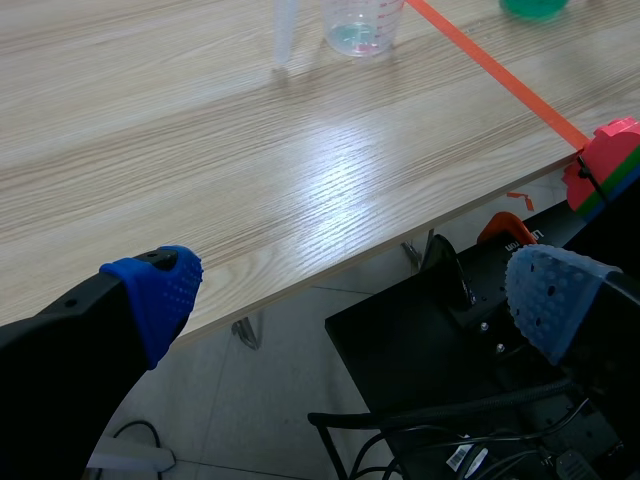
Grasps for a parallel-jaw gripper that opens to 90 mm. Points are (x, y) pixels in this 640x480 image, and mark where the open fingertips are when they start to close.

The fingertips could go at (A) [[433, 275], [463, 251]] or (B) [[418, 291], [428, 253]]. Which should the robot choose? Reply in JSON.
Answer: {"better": "A", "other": "finger_hits_object"}

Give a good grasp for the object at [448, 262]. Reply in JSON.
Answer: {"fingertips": [[441, 275], [463, 263]]}

